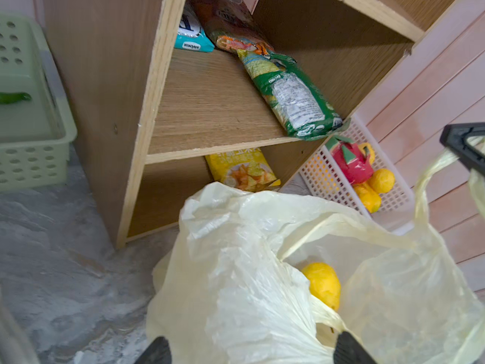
closer to viewer the pale-yellow plastic grocery bag vs the teal packet at 191,39: the pale-yellow plastic grocery bag
the green snack packet at 308,117 overall length: 0.141 m
d(the green snack packet at 308,117, the pale-yellow plastic grocery bag at 235,312): 0.232 m
